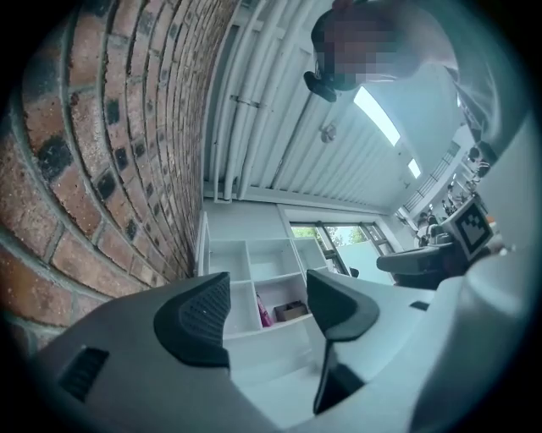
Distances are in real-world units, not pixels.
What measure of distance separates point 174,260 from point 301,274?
85.2cm

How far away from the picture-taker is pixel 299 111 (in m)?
1.143

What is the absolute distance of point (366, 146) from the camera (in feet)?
5.345

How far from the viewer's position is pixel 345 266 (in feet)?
6.232

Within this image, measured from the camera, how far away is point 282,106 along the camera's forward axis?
108.2 cm

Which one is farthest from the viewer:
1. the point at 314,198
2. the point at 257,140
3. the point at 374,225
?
the point at 374,225

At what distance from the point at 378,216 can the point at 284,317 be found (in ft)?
13.868

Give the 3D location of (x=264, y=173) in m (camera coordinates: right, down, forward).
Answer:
(-0.072, -0.547, 1.694)

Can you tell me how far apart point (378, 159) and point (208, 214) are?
2.977 meters

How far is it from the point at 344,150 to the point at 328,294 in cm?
214.8

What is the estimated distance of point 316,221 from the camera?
242.7 cm

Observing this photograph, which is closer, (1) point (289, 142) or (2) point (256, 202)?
(1) point (289, 142)

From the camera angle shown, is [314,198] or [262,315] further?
[314,198]

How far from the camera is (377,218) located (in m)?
3.372

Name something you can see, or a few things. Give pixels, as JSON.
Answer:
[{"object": "door", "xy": [204, 253]}]

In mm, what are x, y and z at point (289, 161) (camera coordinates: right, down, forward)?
(254, -695, 1599)

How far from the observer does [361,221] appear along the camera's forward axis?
310.3 cm

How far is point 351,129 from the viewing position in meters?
1.389
